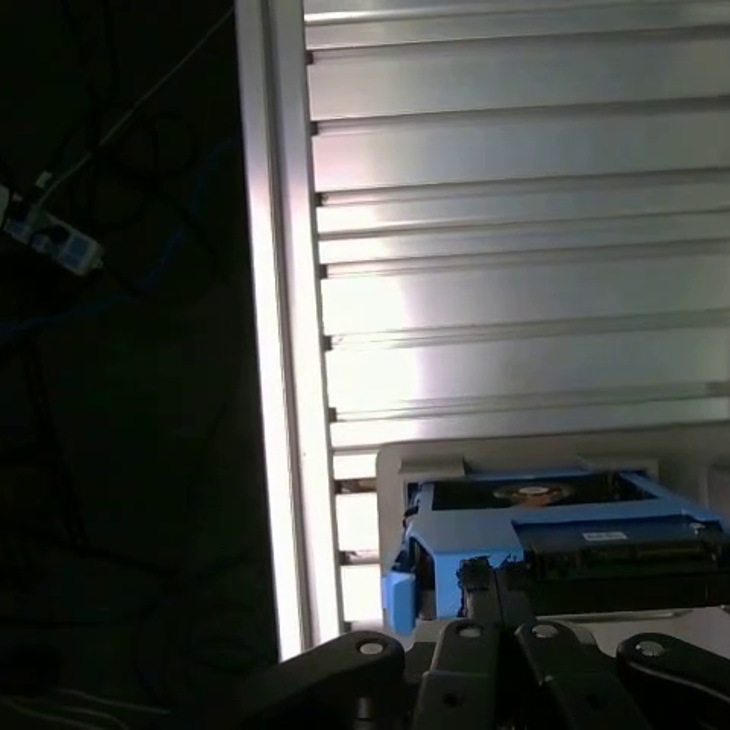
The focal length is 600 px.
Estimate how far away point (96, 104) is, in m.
1.136
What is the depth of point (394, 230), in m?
0.331
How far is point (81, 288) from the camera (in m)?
1.132
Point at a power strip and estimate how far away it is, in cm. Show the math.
Pixel: (35, 228)
Edge pixels: (33, 249), (53, 216)
Size in the image = √((53 − 33)² + (249 − 216)²) = 39 px
True size ≈ 7.0 cm
Distance = focal length × true size ÷ size in the image = 600 × 7.0 ÷ 39 = 107.7 cm
